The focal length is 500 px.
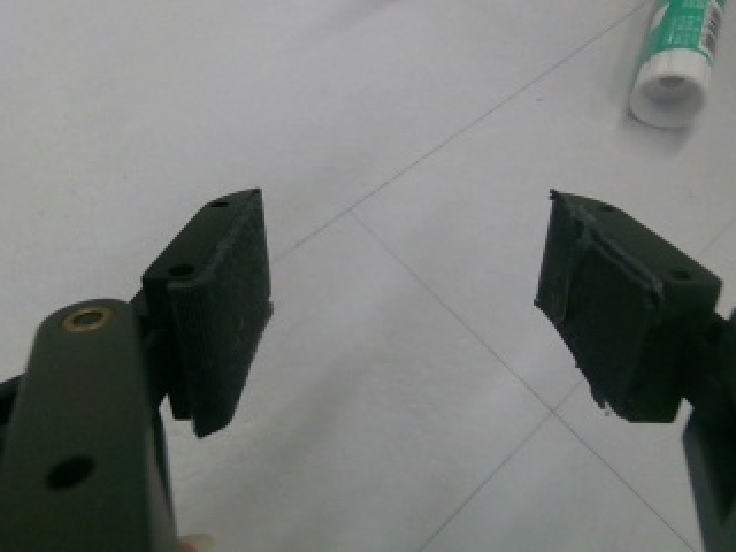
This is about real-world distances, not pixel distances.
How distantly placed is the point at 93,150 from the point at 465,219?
0.14 metres

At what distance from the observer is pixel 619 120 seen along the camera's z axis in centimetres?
19.7

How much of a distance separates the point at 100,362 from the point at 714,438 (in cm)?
8.7

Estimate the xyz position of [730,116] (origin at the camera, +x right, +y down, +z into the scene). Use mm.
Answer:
(146, -65, 198)

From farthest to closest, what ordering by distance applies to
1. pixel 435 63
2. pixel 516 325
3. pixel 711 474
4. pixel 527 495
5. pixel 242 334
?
pixel 435 63
pixel 516 325
pixel 527 495
pixel 242 334
pixel 711 474

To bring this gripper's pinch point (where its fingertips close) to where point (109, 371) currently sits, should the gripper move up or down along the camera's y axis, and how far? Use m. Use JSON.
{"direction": "down", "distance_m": 0.018}

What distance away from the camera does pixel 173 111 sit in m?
0.20

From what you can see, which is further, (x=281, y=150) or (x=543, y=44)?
(x=543, y=44)

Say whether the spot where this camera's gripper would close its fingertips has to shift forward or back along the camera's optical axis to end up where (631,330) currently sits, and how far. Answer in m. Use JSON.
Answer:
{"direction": "back", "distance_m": 0.028}

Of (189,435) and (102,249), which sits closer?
(189,435)

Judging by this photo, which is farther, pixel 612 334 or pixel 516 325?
pixel 516 325

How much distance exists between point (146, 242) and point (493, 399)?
0.12 metres

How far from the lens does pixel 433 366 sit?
0.15 metres

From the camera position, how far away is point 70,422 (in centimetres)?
6.1

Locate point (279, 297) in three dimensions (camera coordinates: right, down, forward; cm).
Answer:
(-2.8, 0.7, 16.0)

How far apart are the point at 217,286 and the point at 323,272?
83 millimetres

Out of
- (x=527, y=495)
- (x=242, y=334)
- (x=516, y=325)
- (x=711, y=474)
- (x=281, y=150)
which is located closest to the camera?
(x=711, y=474)

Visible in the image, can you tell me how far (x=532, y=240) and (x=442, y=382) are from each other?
6.0 centimetres

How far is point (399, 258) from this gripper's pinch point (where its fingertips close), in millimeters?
60

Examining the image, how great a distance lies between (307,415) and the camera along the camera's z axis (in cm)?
14.3

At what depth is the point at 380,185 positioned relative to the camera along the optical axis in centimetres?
18.2

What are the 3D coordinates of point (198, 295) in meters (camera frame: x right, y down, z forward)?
(-0.027, 0.003, 0.079)

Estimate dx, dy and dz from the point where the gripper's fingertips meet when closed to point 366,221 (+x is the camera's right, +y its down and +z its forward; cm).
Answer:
(-0.6, -1.4, 6.7)

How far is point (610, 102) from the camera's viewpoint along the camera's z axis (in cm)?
20.2

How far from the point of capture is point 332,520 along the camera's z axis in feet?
0.43

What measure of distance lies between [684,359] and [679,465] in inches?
3.21

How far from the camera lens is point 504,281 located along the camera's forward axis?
0.537ft
